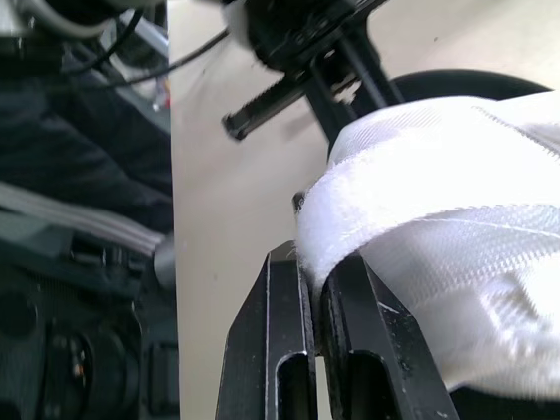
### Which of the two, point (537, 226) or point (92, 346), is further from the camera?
point (92, 346)

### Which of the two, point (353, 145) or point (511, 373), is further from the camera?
point (353, 145)

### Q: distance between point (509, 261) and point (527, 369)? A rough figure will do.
2 centimetres

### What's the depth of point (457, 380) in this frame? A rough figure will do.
8 centimetres

